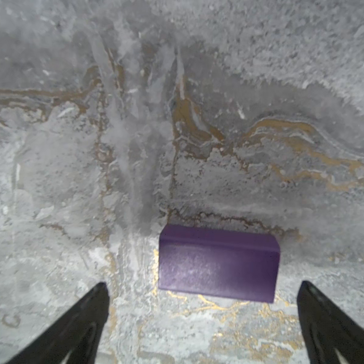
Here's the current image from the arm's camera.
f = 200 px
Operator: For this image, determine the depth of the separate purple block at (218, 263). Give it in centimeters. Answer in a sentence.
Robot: In this image, the depth of the separate purple block at (218, 263) is roughly 10.2 centimeters.
